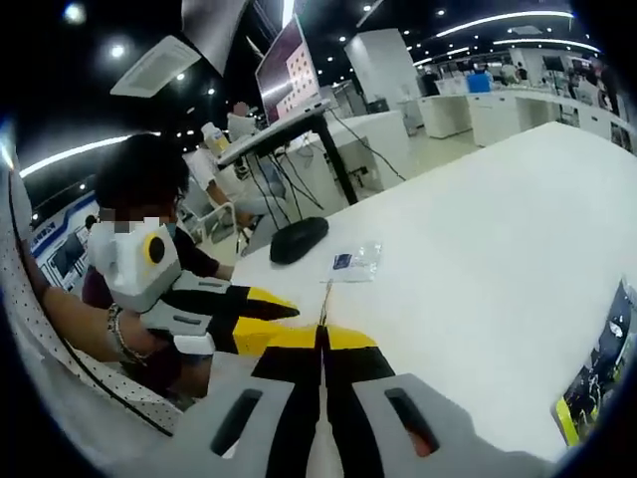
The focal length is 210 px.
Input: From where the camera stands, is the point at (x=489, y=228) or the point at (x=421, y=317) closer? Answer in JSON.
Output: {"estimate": "point at (x=421, y=317)"}
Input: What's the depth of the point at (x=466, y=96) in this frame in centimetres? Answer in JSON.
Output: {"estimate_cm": 180.1}
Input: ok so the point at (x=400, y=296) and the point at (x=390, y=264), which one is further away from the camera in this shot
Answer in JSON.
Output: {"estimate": "point at (x=390, y=264)"}
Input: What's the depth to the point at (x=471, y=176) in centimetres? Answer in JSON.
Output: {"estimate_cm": 28.9}
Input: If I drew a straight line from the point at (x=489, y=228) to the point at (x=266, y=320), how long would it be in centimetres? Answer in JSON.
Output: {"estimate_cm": 26.0}
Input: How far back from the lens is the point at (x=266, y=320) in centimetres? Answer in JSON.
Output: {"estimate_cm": 17.5}
